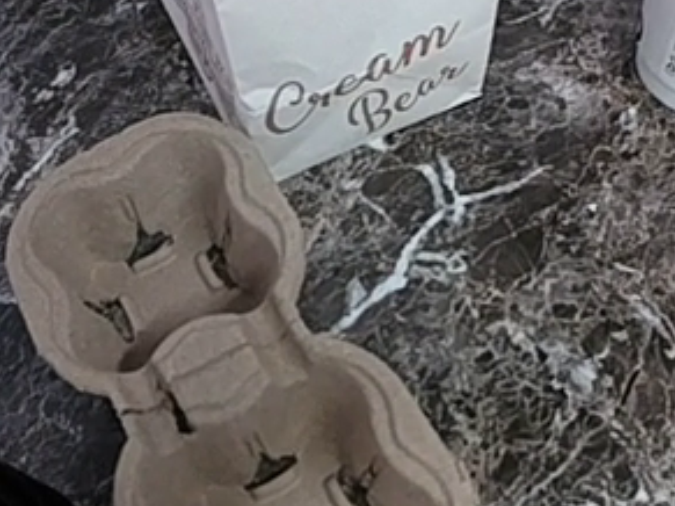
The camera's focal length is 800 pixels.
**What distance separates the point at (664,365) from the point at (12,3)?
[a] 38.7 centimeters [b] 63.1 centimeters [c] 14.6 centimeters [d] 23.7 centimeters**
[a]

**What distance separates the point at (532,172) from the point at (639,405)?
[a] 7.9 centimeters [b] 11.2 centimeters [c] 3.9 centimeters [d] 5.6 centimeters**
[b]

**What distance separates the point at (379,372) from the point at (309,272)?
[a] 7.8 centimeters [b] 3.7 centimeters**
[a]

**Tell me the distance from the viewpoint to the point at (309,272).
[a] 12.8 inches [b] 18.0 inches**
[a]

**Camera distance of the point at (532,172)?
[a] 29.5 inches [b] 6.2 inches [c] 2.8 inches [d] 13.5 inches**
[d]

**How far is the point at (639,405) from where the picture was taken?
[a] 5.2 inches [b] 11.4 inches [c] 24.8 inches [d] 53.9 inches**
[b]

